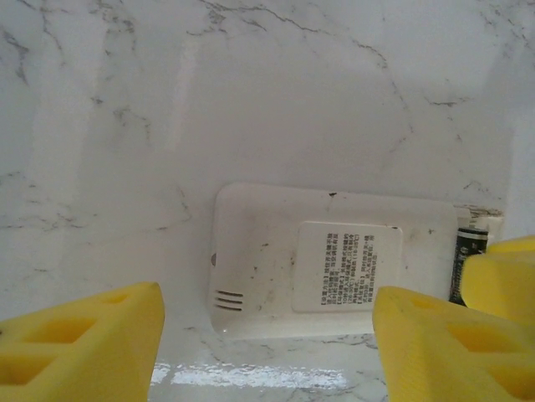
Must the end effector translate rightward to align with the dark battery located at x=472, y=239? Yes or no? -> yes
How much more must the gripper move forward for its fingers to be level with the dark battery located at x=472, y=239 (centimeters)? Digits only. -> 4.1
